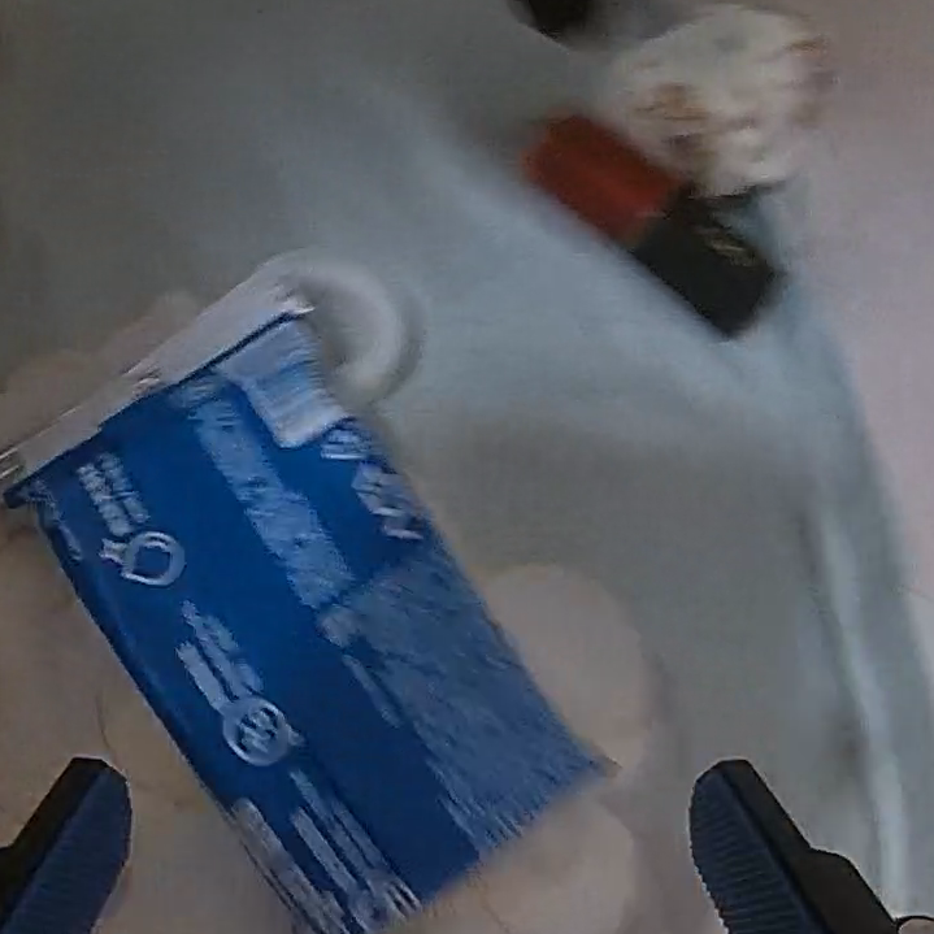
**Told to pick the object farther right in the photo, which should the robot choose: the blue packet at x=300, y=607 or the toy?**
the toy

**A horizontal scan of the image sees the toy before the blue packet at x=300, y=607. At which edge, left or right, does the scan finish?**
left

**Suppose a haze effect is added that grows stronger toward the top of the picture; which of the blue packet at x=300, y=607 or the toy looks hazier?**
the toy

